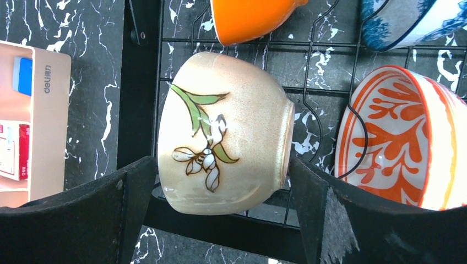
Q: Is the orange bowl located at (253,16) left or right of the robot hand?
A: The orange bowl located at (253,16) is positioned to the gripper's right.
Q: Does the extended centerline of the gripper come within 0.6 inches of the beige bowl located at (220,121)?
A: No.
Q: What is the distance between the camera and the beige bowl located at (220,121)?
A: Relative to the camera, the beige bowl located at (220,121) sits at a depth of 5 inches.
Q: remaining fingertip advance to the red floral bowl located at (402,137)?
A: The remaining forward travel before the fingers are even with the red floral bowl located at (402,137) is 1 inch.
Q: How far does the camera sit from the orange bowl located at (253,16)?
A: Along the camera's viewing axis, the orange bowl located at (253,16) is 6 inches out.
